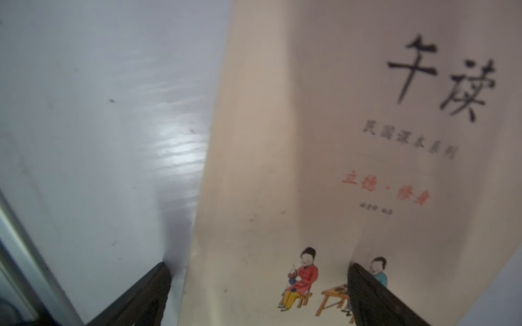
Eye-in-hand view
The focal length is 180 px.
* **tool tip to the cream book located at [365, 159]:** 0.072 m
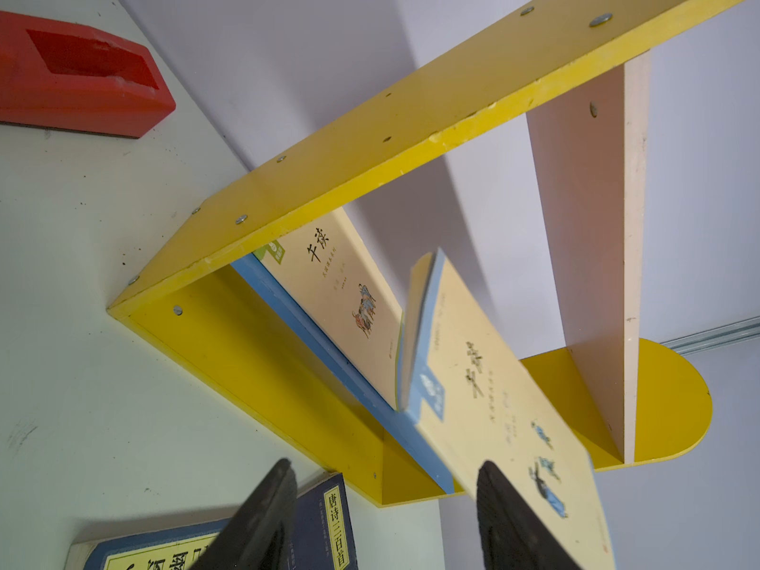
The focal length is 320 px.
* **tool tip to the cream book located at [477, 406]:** 0.124 m
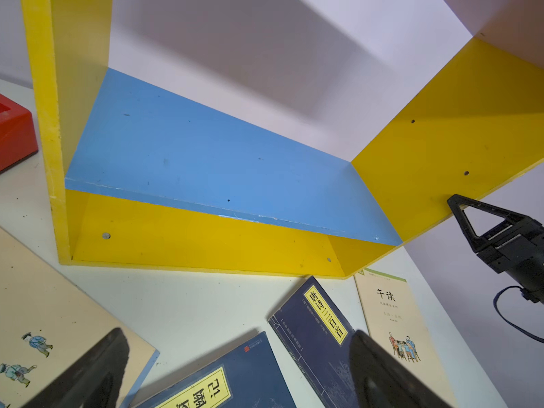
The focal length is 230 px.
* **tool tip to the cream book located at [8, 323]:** 0.269 m
